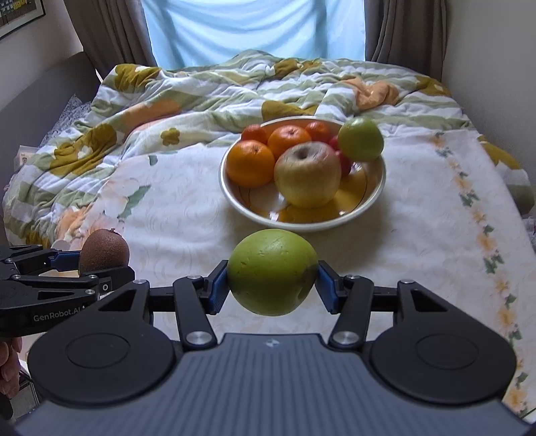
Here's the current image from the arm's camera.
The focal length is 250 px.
Which way should a virtual pan shift the view, right or left, so that the kiwi drifts toward the edge?
A: right B: left
A
Which way would you flick the green fruit at (272,268), right or left from the camera's view, to widen its gap to the kiwi?
A: right B: left
A
